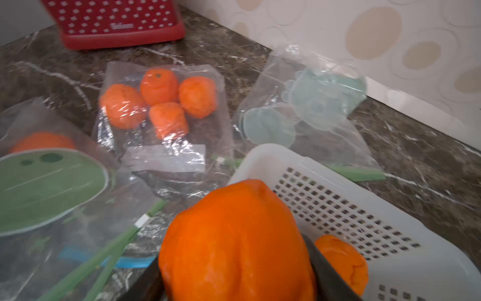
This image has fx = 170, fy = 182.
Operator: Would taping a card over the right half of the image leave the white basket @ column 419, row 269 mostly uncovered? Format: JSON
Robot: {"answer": "no"}
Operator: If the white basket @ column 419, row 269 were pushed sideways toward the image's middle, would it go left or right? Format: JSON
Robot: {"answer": "left"}
